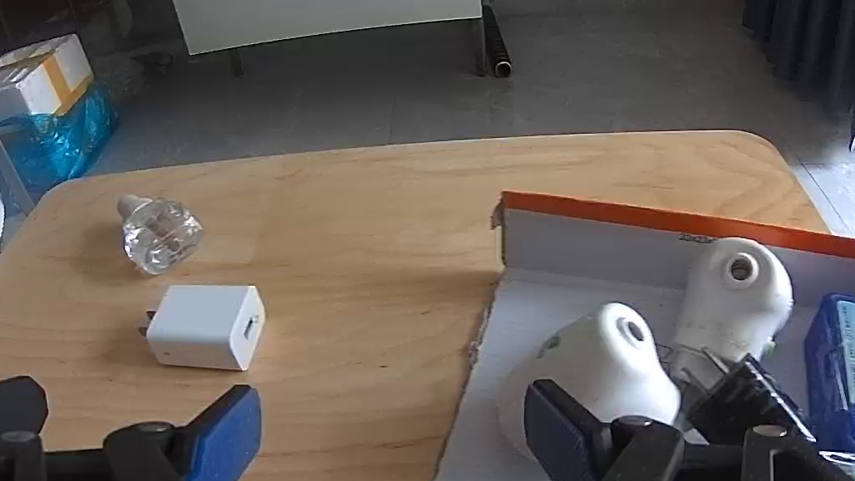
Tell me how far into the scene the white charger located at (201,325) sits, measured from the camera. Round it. 0.29 m
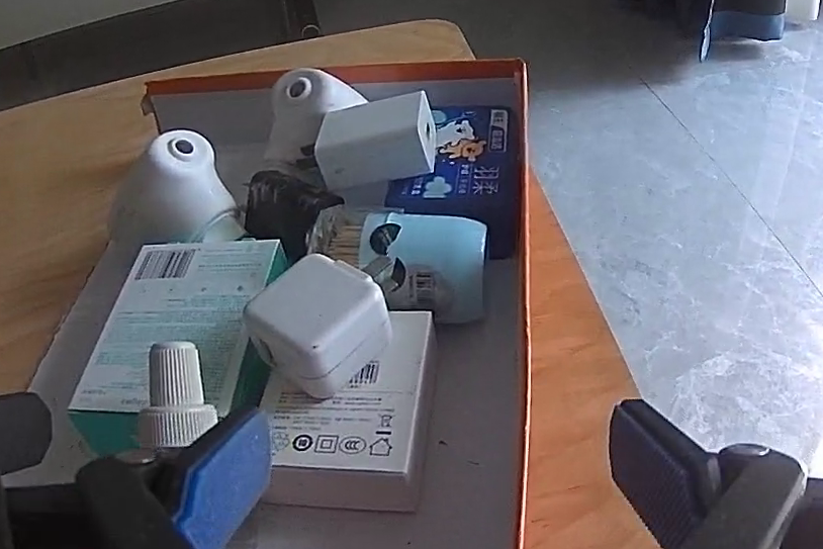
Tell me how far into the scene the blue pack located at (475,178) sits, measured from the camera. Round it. 0.33 m
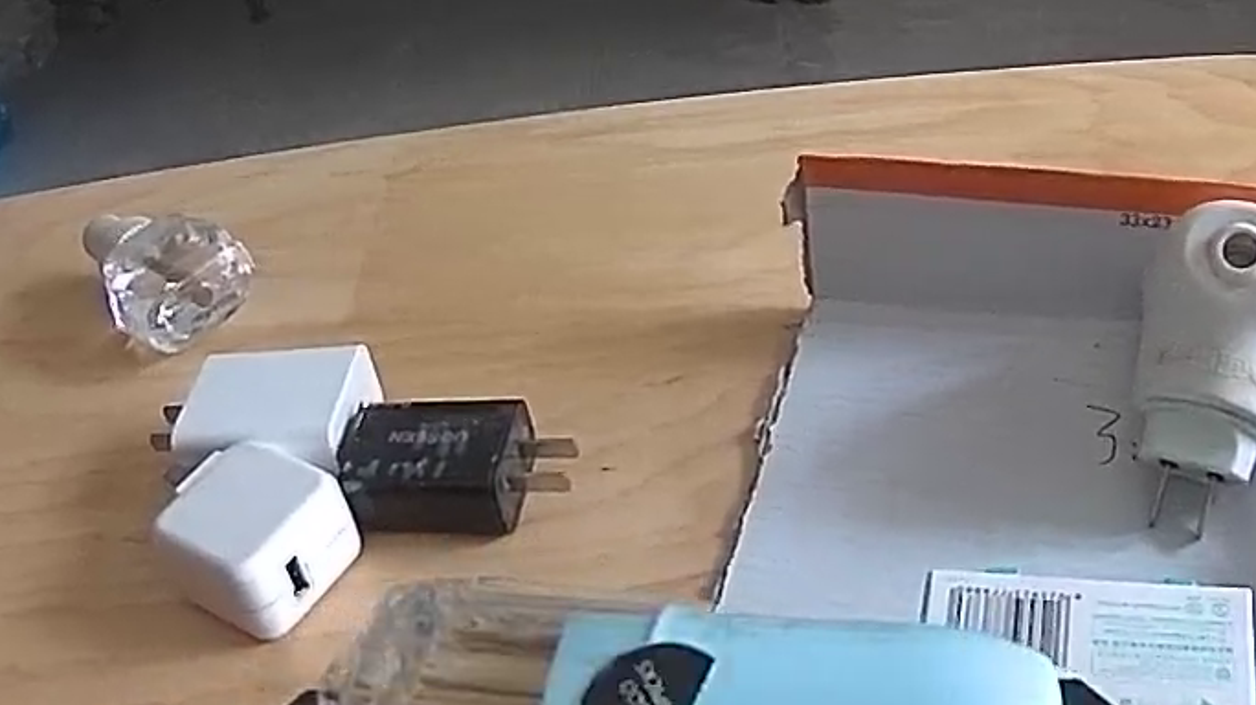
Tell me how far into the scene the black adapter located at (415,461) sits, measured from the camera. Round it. 0.35 m
